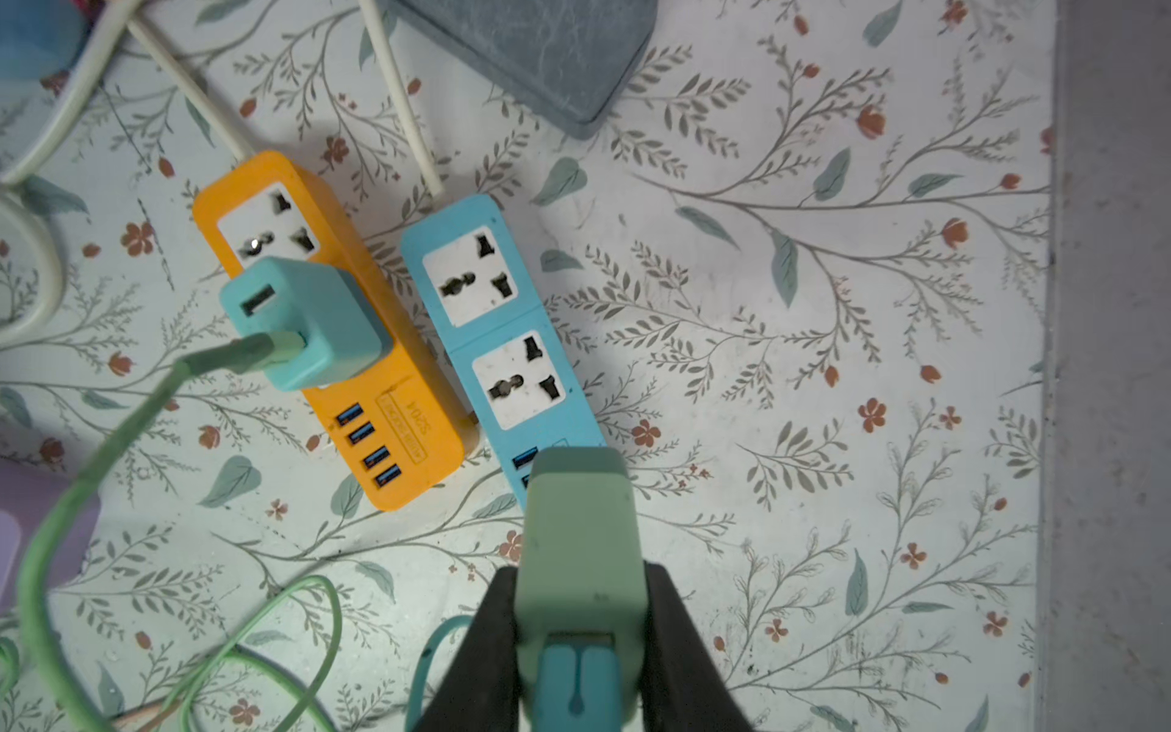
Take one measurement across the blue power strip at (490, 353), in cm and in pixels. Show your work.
True span ≈ 4.9 cm
Opposite edges: (455, 370), (552, 326)
Apparent span = √((552 - 455)² + (370 - 326)²) = 107 px
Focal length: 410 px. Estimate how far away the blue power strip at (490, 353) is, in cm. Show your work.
Distance = focal length × true span / apparent span = 410 × 4.9 / 107 = 18.8 cm
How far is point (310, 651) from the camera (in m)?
0.22
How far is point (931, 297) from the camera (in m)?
0.23
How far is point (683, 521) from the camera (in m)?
0.23
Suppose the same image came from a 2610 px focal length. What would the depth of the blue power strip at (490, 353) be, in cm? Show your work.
Distance = focal length × true span / apparent span = 2610 × 4.9 / 107 = 119.5 cm
